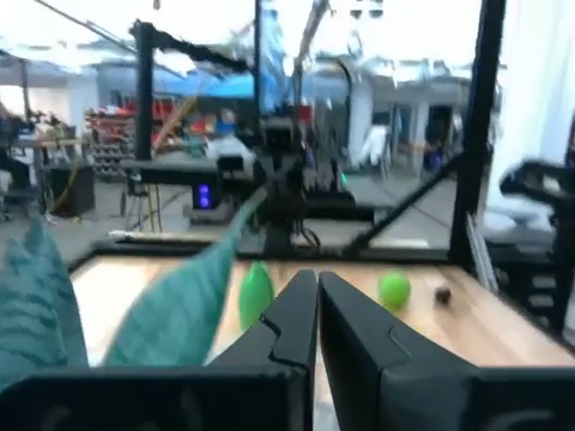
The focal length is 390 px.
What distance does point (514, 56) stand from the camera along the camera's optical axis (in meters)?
3.316

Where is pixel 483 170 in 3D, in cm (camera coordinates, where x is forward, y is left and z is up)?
(68.6, -34.5, 7.9)

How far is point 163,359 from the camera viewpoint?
0.142m

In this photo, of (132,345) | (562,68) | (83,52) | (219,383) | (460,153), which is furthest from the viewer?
(83,52)

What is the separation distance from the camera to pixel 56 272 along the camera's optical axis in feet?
0.582

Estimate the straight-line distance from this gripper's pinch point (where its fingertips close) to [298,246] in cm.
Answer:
64.2

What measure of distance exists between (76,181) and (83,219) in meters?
0.355

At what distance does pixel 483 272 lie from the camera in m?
0.663

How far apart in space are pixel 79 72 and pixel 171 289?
185.30 inches

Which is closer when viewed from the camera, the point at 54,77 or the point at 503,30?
the point at 503,30

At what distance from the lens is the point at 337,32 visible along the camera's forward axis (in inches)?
164.97

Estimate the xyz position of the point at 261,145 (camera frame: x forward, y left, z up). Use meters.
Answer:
(0.597, 0.040, 0.107)

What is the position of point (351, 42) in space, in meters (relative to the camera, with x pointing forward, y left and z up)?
(4.213, -0.692, 1.874)

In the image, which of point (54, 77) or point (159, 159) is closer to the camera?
point (159, 159)

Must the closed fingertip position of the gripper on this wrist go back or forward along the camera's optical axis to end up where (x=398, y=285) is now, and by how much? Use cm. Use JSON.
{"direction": "forward", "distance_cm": 44.0}

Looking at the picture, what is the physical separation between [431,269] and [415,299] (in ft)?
0.476

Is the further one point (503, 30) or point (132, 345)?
point (503, 30)

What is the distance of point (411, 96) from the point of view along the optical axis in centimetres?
441.9

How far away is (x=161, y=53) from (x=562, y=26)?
3.269 meters

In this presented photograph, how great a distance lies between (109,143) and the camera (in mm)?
3717

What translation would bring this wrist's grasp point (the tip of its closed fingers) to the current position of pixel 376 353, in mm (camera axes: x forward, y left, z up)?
(-48, -6, -2)

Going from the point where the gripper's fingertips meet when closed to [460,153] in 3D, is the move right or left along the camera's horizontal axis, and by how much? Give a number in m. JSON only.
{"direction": "right", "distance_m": 0.295}

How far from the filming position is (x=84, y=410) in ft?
0.116

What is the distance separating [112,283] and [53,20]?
14.659 ft

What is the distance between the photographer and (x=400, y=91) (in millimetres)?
4396

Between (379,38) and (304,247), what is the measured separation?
13.436ft

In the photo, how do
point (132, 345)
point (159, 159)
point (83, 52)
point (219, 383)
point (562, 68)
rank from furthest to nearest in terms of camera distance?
1. point (83, 52)
2. point (562, 68)
3. point (159, 159)
4. point (132, 345)
5. point (219, 383)
